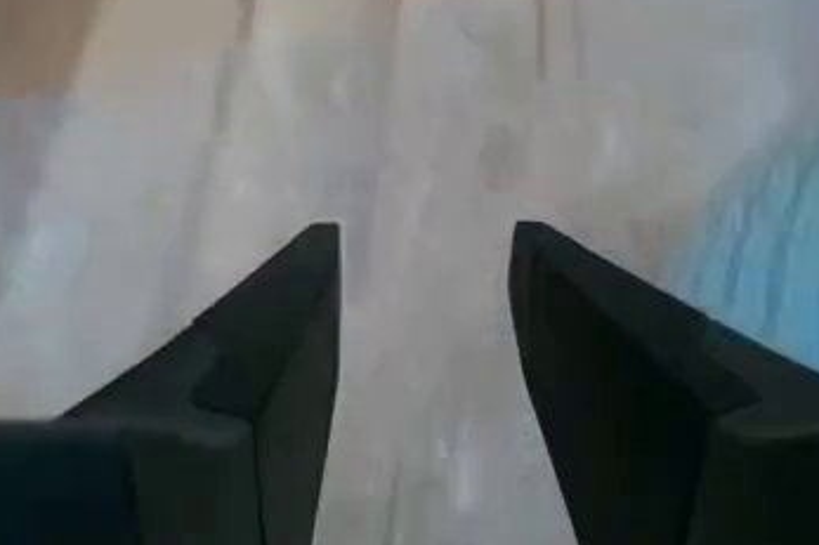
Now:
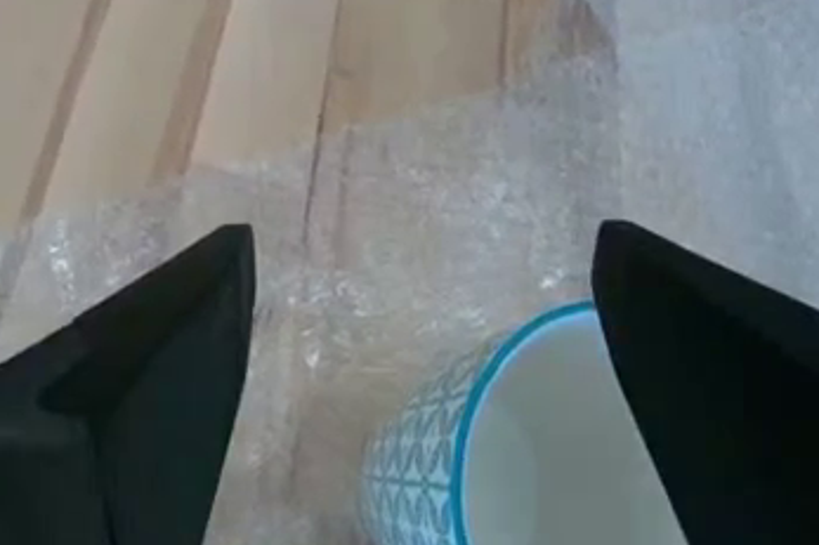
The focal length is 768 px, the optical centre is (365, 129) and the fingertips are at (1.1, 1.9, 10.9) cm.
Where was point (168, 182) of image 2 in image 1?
[386, 5]
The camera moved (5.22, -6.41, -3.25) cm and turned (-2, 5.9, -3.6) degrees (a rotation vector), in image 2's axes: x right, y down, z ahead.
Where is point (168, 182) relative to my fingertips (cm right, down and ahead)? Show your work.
Match in image 1: (386, 5)
Lens distortion: small
Corrected for the turn = (386, 5) rotated by (2, -5.9, 3.6) degrees = (315, -24)
Parallax in y = -24 - 182 = -206 px
Pixels from centre = -24 - 129 = -153 px
Depth = (focal length * move down - pixels from centre * move ahead) / parallax = (768 * (-6.41) - (-153) * (-3.25)) / (-206) = (-4922.88 - 497.25) / (-206) = -5420.13 / (-206) = 26.3 cm
Right of the camera = (x - centre x) * depth / focal length = (168 - 365) * 26.3 / 768 = -6.7 cm
Down from the camera = (y - centre y) * depth / focal length = (182 - 129) * 26.3 / 768 = 1.8 cm
From the fingertips = (right, down, depth) - fingertips = (-6.7, 1.8, 26.3) - (1.1, 1.9, 10.9) = (-7.8, -0.1, 15.4) cm
If I closed now, would that point be between the fingertips? no
